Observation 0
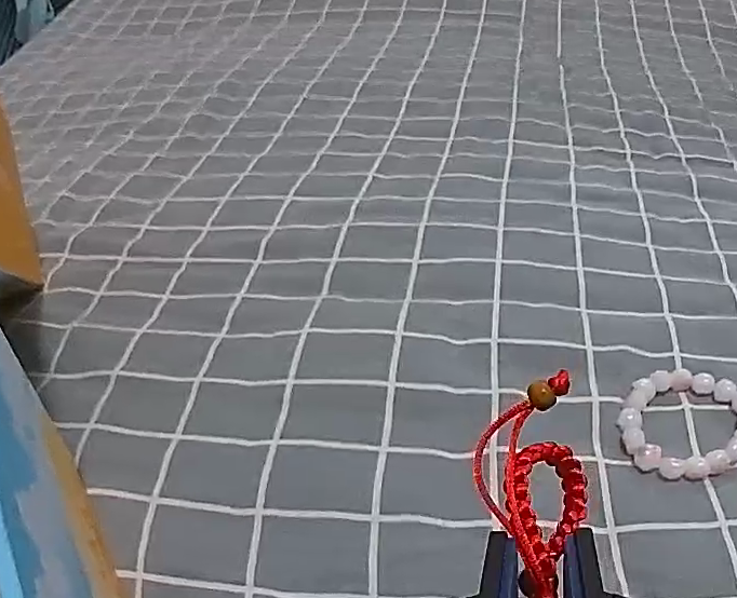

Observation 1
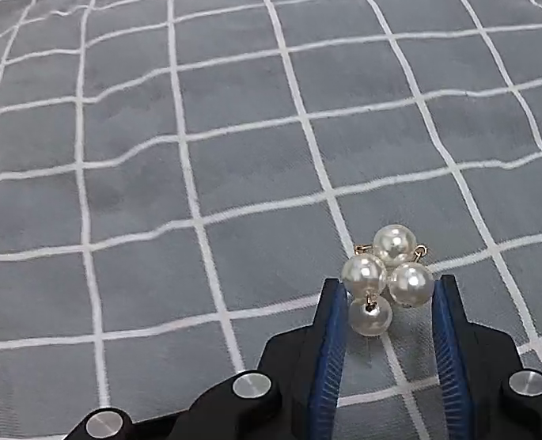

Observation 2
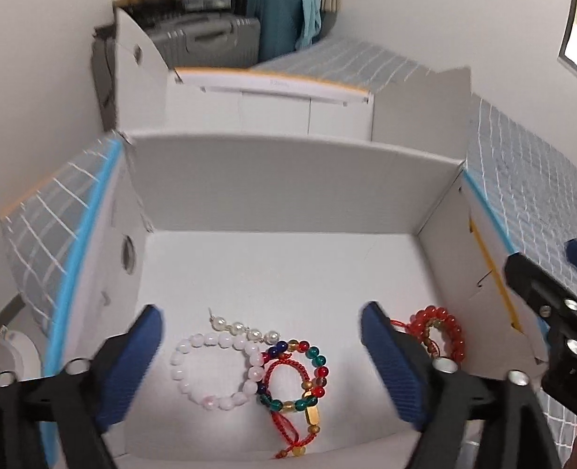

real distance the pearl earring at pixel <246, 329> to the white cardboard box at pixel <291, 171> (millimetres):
143
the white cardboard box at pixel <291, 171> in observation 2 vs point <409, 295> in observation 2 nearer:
white cardboard box at pixel <291, 171> in observation 2
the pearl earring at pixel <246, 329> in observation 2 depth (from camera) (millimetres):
239
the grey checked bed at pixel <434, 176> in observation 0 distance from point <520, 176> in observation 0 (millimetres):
64
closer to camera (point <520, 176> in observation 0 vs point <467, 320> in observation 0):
point <467, 320> in observation 0
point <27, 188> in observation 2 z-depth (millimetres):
550
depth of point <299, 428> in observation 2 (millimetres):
194
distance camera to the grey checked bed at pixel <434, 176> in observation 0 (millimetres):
493
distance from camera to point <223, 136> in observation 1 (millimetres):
194
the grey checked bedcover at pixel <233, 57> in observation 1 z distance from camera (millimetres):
212
